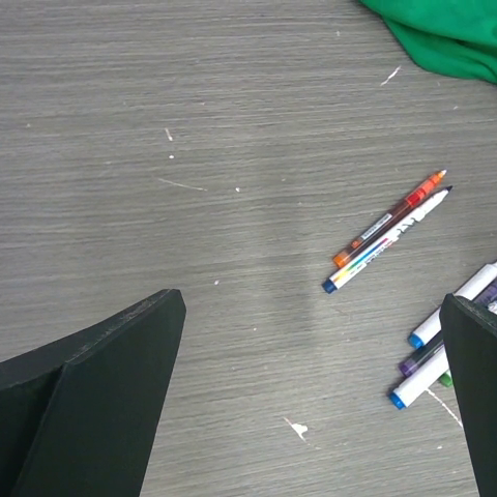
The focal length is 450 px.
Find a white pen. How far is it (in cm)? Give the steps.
Location: (345, 273)
Opposite edges: (325, 289), (450, 189)
Apparent size = sqrt((450 - 325)**2 + (289 - 189)**2) = 160 px
Actual size ~ 13.2 cm
Distance = focal length * actual size / apparent size = 450 * 13.2 / 160 = 37.1 cm
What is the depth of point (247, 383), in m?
0.33
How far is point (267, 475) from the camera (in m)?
0.33
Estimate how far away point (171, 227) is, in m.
0.34
